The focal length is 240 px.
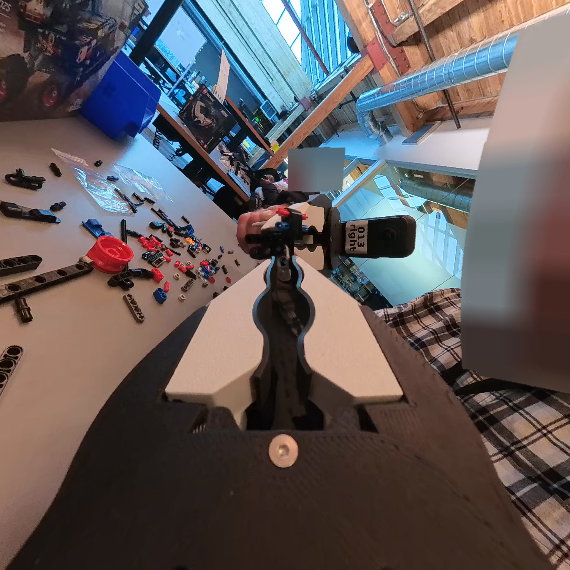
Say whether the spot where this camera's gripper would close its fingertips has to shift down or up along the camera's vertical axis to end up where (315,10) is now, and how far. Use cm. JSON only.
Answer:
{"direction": "up", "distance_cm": 476.6}

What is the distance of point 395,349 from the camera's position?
7.6 centimetres

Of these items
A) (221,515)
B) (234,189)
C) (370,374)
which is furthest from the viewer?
(234,189)

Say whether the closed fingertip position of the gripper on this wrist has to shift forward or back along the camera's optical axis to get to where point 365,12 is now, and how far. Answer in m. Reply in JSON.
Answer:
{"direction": "forward", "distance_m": 2.976}

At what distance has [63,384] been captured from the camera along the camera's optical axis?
0.141m

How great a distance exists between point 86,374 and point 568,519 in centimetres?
37.3

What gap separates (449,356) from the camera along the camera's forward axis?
1.106 ft

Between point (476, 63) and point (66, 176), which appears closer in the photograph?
point (66, 176)

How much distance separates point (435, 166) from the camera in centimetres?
302.3

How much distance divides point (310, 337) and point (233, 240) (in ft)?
1.714

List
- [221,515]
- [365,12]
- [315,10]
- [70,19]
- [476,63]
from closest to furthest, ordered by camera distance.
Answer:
[221,515]
[70,19]
[476,63]
[365,12]
[315,10]

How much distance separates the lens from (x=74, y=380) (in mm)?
147

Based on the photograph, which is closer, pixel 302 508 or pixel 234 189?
pixel 302 508

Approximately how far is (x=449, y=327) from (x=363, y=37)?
14.842 ft

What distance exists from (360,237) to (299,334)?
22.0 cm

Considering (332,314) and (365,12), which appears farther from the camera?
(365,12)

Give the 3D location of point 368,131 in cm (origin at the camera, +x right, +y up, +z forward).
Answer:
(150.2, 277.6, 431.3)

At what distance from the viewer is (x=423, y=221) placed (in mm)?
4018

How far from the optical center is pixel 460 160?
2755 millimetres

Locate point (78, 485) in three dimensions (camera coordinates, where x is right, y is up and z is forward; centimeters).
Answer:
(-4.1, -4.0, 4.7)

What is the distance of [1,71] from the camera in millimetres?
201

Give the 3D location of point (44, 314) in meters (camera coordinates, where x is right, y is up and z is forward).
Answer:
(-0.159, -0.019, 0.159)

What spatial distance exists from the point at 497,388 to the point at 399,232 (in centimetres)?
21.5

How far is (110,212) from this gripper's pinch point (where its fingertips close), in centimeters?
25.4

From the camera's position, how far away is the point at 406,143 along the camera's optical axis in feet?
12.491

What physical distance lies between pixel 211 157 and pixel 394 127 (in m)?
4.300

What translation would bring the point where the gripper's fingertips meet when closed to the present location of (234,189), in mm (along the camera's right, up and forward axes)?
(-355, 650, 1515)
